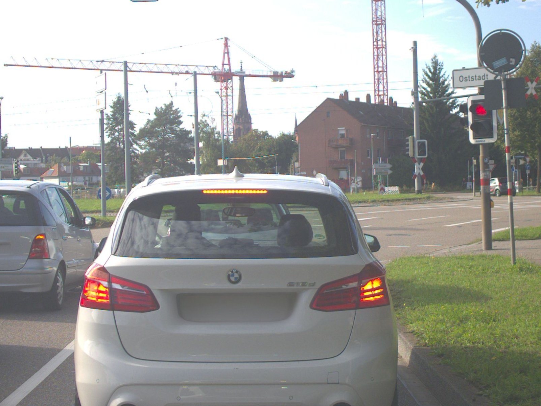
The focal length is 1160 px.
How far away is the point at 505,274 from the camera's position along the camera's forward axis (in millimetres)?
16529

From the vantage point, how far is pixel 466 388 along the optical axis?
7851mm

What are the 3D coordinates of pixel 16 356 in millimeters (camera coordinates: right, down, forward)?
(-2253, 1346, 10239)

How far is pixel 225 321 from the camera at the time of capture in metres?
5.76

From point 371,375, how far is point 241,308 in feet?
2.42

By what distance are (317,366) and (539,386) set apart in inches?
88.8

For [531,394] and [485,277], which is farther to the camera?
[485,277]

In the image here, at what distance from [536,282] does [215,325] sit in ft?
31.5

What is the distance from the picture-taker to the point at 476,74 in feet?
78.1

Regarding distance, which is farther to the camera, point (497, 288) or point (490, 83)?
point (490, 83)

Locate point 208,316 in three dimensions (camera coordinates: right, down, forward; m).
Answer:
(-0.32, 0.57, 5.87)

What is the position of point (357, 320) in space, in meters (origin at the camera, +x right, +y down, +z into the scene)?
(0.45, 0.60, 5.98)

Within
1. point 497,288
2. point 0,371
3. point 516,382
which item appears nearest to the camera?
point 516,382

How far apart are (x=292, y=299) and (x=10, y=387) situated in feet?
11.9

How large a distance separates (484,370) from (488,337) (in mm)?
1692

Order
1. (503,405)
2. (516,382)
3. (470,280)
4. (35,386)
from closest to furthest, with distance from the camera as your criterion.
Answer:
(503,405) → (516,382) → (35,386) → (470,280)

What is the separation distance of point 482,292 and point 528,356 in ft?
16.1

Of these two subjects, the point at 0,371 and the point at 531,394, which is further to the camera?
the point at 0,371

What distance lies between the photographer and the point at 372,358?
5886mm

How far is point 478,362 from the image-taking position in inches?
334

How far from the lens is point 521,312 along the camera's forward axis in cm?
1157

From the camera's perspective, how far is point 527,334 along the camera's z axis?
10.00 meters

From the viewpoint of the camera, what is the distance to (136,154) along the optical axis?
70.8 m
